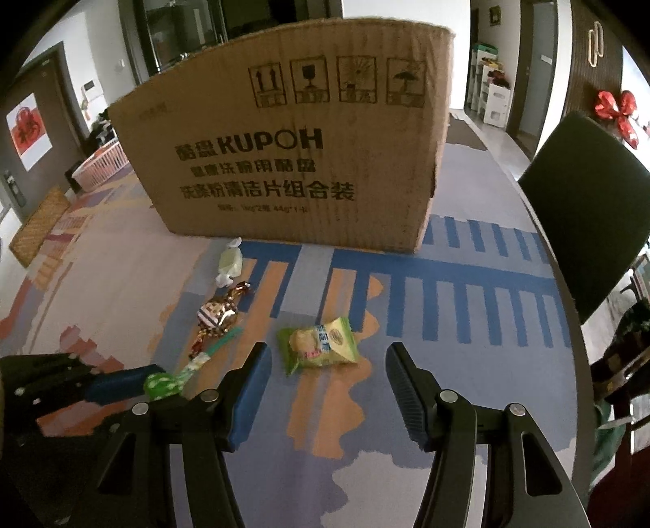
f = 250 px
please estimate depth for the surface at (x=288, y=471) 10.2 centimeters
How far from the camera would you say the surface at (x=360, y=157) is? 11.9 centimeters
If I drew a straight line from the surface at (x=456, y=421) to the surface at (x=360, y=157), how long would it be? 12.4 centimeters
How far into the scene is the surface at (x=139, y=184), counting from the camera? 32.9 centimeters
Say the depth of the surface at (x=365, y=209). 14.9 centimeters
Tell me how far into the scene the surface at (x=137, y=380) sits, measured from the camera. 10.9 centimeters
